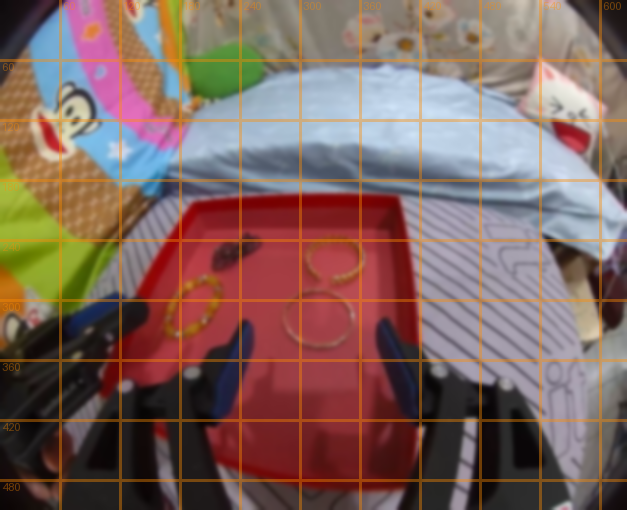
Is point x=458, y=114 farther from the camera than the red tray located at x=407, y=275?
Yep
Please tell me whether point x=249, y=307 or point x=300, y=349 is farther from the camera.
Point x=249, y=307
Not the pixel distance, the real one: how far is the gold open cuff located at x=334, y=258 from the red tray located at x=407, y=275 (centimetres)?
8.3 centimeters
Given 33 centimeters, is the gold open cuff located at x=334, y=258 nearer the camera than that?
Yep
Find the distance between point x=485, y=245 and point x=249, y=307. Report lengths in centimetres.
26.3 centimeters
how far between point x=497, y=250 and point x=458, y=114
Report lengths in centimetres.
43.0 centimeters
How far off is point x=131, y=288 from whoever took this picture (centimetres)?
25.0 centimeters
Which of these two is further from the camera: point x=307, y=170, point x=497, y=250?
Point x=307, y=170
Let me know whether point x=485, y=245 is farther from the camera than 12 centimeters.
Yep
